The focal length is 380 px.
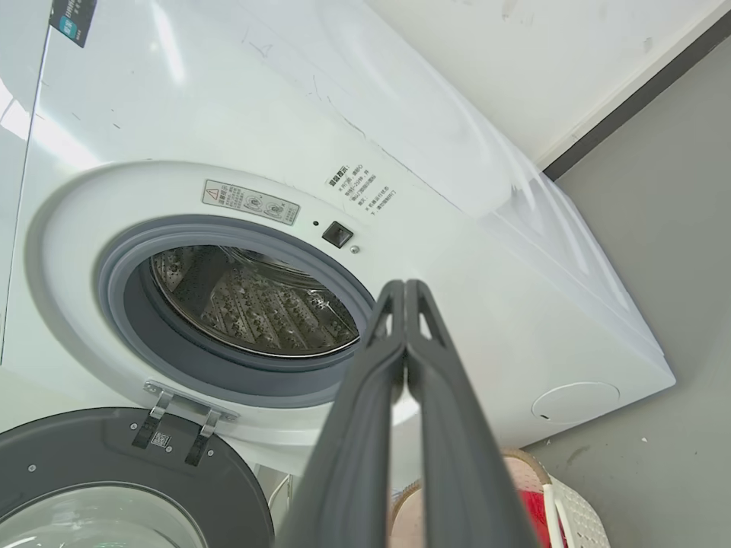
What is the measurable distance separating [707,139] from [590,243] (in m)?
0.28

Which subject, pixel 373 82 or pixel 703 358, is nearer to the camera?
pixel 373 82

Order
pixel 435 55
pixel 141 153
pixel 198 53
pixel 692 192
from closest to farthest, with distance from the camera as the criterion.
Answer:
pixel 198 53 < pixel 141 153 < pixel 692 192 < pixel 435 55

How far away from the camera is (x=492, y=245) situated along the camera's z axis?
0.33m

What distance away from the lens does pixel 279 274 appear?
2.882 feet

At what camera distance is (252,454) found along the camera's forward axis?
0.67m

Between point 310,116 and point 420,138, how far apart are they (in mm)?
127

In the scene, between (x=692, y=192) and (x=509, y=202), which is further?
(x=692, y=192)

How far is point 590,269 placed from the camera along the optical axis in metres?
0.51

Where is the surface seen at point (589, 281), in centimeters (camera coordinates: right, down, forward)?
(28.8, 1.0, 45.7)

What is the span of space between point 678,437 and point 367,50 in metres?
0.62

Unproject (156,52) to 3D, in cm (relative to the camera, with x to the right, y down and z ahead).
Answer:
(-13.9, -14.8, 25.5)

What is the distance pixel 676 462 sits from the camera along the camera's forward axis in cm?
42.4

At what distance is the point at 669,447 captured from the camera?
43.8 cm

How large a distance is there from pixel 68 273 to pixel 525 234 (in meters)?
0.51

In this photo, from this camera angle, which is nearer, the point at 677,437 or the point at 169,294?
the point at 677,437

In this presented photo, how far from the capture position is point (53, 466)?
492mm

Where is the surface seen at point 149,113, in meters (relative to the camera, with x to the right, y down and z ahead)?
(-0.158, -0.118, 0.284)

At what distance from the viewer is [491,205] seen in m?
0.38

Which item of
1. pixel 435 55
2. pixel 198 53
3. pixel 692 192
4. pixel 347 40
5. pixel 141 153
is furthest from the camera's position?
pixel 435 55

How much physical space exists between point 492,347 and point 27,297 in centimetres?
53.7

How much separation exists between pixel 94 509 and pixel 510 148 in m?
0.88

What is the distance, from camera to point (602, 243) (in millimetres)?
697
